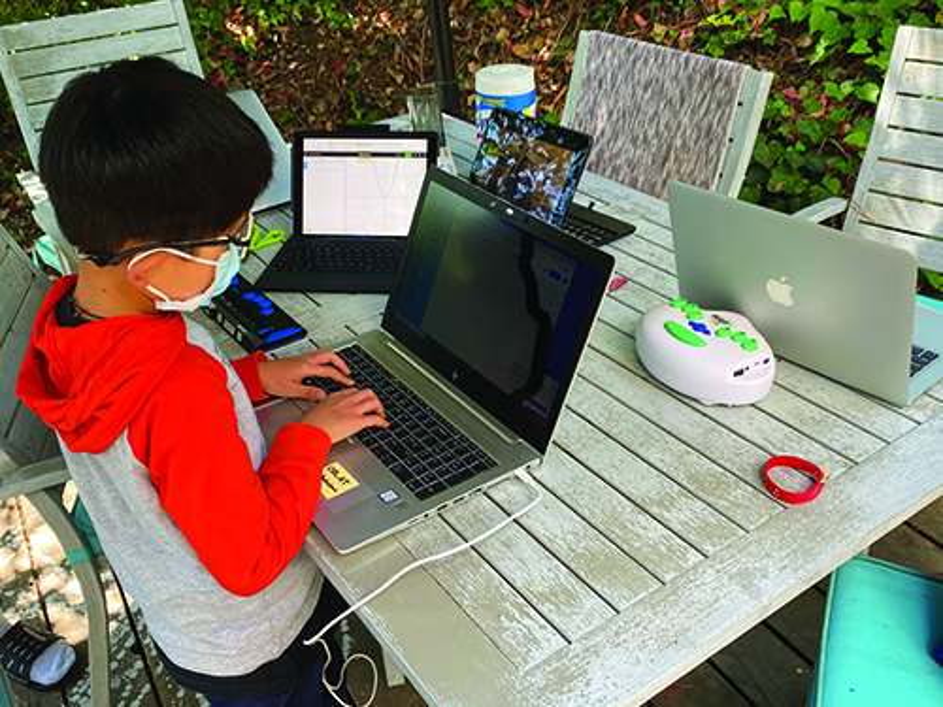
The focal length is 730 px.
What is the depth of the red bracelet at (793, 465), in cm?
98.6
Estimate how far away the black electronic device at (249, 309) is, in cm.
140.0
